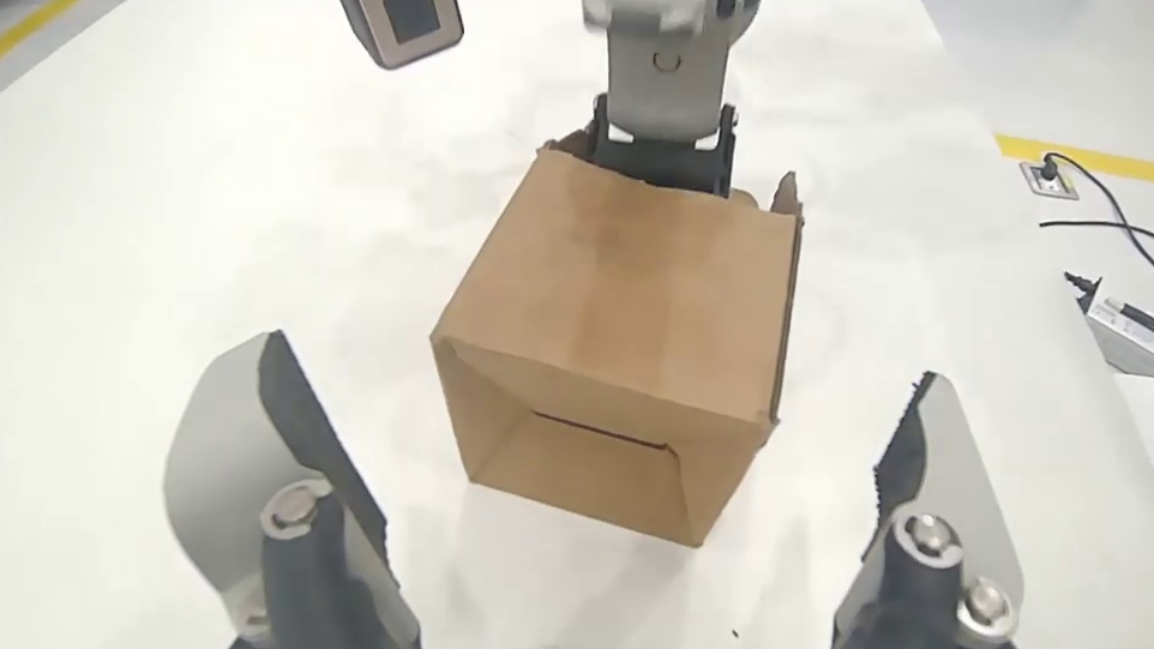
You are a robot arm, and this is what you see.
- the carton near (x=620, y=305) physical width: 8.4 cm
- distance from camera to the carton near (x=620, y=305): 14.4 cm
